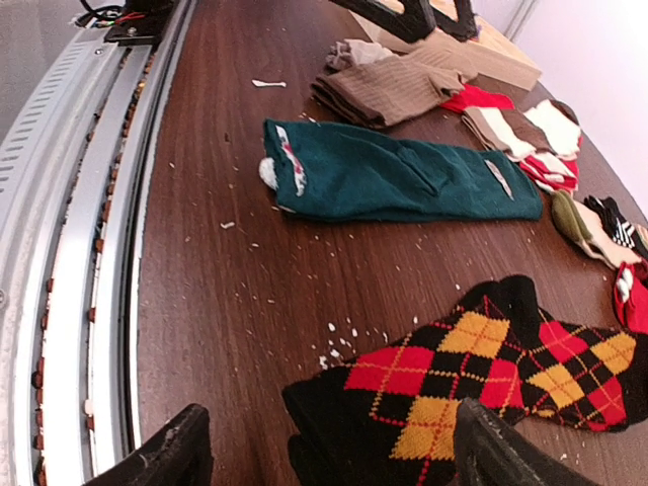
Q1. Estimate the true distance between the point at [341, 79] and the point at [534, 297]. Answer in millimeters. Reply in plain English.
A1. Roughly 258 mm.

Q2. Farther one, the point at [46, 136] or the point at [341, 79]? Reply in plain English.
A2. The more distant is the point at [341, 79].

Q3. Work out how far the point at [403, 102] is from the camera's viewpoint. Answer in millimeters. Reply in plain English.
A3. Roughly 328 mm from the viewpoint.

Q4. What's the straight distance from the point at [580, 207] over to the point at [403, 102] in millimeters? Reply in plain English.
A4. Around 233 mm, point to point.

